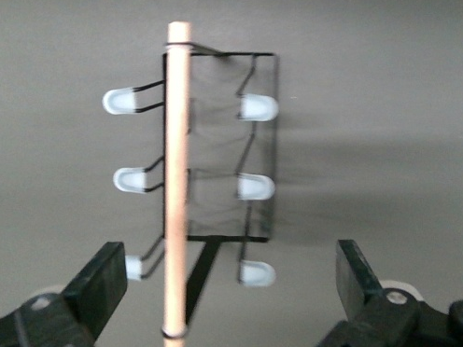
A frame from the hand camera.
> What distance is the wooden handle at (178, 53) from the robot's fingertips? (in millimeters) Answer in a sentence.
Distance from the claw tips to the wooden handle at (178, 53) is estimated at 145mm.
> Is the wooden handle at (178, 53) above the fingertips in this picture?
Yes.
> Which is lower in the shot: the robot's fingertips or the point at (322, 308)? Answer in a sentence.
The point at (322, 308) is lower in the shot.
